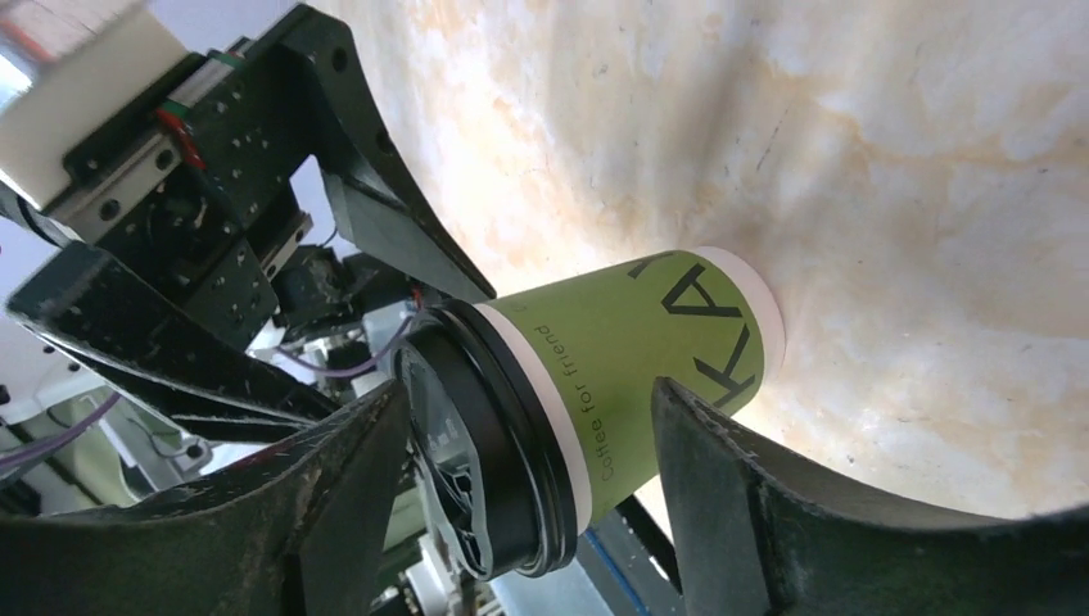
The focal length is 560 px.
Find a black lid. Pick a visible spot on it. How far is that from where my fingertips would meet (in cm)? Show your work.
Where the fingertips would meet: at (530, 388), depth ≈ 14.9 cm
Black lid: at (501, 501), depth ≈ 13.8 cm
Ahead = object depth − fingertip depth = 13.8 − 14.9 = -1.1 cm
Right of the fingertips ≈ -0.7 cm
Down from the fingertips ≈ 2.7 cm
Distance = √(ahead² + right² + down²) = √((-1.1)² + (-0.7)² + 2.7²) = 3.0 cm
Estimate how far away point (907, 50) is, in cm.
13.3
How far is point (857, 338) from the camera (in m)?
0.173
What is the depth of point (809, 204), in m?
0.170
